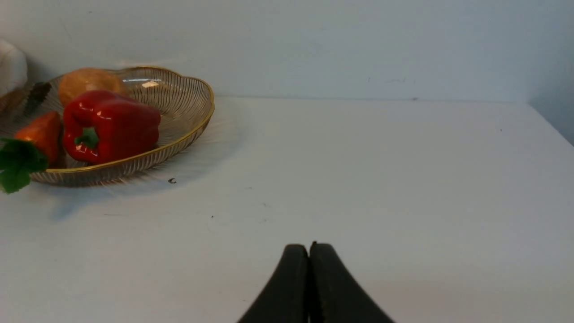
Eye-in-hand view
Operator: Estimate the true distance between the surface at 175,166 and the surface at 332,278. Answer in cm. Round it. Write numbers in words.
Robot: Thirty-five centimetres
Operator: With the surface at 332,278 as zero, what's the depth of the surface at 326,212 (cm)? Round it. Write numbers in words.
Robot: Twenty-six centimetres
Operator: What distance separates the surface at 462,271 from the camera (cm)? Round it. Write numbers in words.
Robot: Twenty-nine centimetres
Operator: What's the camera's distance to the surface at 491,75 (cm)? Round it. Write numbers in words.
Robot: Fifty-three centimetres
